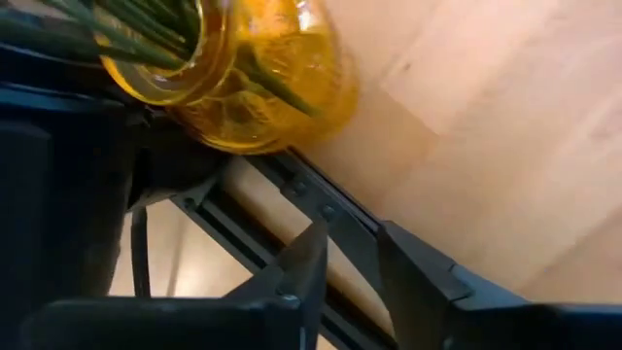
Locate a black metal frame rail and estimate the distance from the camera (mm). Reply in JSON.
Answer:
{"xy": [291, 194], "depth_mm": 169}

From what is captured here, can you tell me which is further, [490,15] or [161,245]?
[161,245]

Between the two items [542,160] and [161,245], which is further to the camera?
[161,245]

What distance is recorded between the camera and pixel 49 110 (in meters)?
0.067

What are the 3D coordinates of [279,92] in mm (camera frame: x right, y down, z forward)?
(-13, -31, 114)

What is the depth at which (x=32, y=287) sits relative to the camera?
69 millimetres

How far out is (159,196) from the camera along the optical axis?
0.143 meters

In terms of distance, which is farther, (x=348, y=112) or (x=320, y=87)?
(x=348, y=112)

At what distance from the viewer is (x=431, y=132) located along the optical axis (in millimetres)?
185

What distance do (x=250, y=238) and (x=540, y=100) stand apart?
0.178 metres

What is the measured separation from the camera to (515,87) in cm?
17.0

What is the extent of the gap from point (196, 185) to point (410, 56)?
0.141 meters

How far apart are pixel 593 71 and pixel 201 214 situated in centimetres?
22.5

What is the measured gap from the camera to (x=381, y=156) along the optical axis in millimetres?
194

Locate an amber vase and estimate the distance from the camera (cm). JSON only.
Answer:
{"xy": [243, 79], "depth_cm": 10.4}

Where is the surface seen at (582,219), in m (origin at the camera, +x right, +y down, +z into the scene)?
(0.151, 0.023, 0.175)

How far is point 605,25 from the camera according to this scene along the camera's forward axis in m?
0.156

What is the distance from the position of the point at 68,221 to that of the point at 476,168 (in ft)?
0.620

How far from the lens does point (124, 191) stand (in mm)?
89
